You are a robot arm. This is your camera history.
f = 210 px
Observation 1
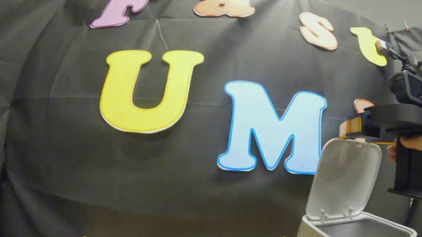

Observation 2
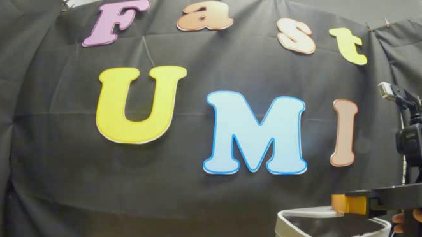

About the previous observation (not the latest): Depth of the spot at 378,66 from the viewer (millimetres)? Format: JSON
{"estimate_mm": 826}
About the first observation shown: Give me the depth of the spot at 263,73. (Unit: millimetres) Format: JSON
{"estimate_mm": 724}
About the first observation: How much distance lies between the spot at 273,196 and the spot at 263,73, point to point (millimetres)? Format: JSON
{"estimate_mm": 507}
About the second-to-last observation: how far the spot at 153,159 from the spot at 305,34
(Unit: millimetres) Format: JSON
{"estimate_mm": 864}
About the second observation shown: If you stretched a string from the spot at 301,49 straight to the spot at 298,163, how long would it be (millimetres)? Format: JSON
{"estimate_mm": 625}
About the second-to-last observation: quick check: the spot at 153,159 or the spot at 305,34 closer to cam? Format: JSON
{"estimate": "spot at 153,159"}
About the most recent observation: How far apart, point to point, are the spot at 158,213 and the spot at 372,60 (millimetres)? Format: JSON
{"estimate_mm": 1506}
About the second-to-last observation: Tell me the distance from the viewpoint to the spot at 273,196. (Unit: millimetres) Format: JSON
{"estimate_mm": 635}
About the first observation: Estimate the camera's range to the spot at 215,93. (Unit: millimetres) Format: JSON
{"estimate_mm": 690}
